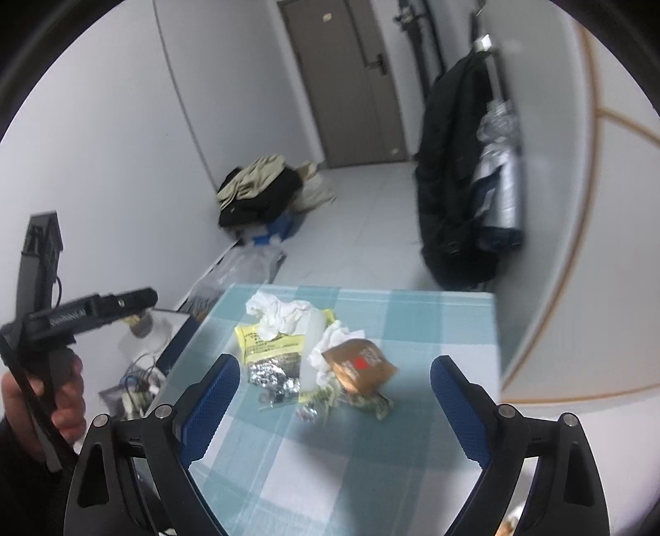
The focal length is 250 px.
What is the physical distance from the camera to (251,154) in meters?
1.504

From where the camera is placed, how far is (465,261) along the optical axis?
39.6cm

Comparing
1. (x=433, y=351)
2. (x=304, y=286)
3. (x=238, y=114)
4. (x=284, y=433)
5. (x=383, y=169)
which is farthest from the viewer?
(x=383, y=169)

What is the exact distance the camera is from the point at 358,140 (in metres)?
2.168

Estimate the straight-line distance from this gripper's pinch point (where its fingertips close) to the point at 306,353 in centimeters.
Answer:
15.0

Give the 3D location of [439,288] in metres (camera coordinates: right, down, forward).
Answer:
(0.387, 0.010, 0.892)

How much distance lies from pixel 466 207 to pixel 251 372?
386 millimetres

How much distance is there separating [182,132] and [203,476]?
1423mm

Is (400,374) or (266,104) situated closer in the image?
(400,374)

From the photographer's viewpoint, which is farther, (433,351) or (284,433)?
(433,351)

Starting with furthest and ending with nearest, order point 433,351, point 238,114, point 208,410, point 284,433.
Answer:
point 238,114 → point 433,351 → point 284,433 → point 208,410

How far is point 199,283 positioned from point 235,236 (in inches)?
18.75

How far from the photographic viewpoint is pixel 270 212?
1178 millimetres

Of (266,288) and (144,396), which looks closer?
(266,288)

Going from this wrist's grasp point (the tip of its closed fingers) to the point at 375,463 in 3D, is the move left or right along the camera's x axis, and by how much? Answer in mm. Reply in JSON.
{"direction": "right", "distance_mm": 35}

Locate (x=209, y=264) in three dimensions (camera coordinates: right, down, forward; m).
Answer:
(-0.693, -0.117, 1.268)

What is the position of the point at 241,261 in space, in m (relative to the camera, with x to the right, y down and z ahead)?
(-0.438, -0.114, 1.116)

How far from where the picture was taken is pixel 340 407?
24.2 cm

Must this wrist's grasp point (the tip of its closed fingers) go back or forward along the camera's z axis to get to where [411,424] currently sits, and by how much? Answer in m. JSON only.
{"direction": "forward", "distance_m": 0.080}

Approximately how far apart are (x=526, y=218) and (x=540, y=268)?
0.087 metres

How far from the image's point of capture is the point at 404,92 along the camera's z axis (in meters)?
1.681

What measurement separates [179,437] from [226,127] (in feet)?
5.570

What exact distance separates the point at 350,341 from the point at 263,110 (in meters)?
1.978

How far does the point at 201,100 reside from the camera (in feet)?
3.321

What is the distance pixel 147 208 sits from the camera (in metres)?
0.874

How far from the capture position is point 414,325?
0.963ft

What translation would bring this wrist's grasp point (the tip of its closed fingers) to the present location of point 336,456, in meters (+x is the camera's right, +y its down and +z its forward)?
(0.000, 0.126, 0.075)
